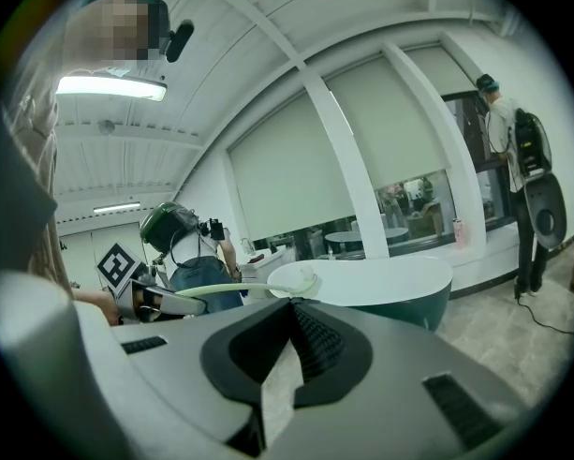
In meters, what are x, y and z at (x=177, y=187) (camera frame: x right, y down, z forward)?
(-2.858, -1.094, 3.078)

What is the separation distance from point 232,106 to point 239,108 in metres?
0.145

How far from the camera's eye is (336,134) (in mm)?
1123

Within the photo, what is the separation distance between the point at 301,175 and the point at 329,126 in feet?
1.909

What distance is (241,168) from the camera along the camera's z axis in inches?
80.82

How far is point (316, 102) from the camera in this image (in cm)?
115.3

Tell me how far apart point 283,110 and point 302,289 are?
6.729ft

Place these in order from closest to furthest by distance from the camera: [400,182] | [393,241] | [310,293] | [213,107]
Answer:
[310,293] < [400,182] < [393,241] < [213,107]

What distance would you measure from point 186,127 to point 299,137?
1801mm

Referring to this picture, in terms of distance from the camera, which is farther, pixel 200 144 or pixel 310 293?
pixel 200 144

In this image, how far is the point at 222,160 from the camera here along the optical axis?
6.790ft

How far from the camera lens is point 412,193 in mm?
1076

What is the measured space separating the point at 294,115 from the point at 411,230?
183.4cm

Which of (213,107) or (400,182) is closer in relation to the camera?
(400,182)

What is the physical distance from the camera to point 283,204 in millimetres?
1729

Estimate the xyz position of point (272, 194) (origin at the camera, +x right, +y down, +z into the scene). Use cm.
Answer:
(-18.2, -46.0, 178.7)

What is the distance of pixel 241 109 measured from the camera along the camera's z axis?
1.527 metres

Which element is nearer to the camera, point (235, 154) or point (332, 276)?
point (332, 276)

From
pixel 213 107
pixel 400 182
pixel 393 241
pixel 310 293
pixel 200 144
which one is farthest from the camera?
pixel 200 144

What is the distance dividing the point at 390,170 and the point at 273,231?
1.490m

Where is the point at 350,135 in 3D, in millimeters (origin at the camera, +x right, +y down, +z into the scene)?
(565, -845, 1056)

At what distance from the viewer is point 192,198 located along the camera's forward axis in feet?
9.415

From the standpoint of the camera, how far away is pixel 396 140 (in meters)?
0.943
